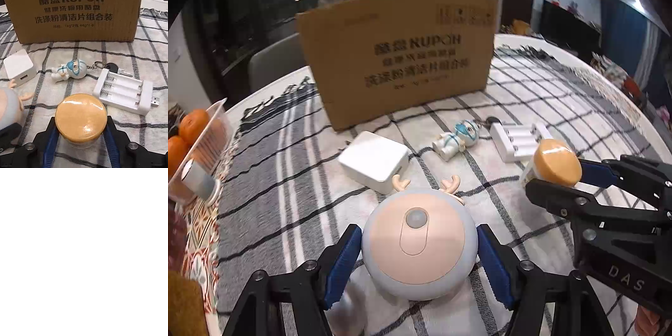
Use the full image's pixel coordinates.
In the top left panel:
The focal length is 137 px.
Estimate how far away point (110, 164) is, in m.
0.127
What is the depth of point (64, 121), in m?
0.099
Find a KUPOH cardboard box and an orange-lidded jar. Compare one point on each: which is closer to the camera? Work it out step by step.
KUPOH cardboard box: at (74, 8), depth ≈ 19.4 cm
Orange-lidded jar: at (81, 119), depth ≈ 9.9 cm
Comparison: 9.9 < 19.4
Closer: orange-lidded jar
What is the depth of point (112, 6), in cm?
18.6
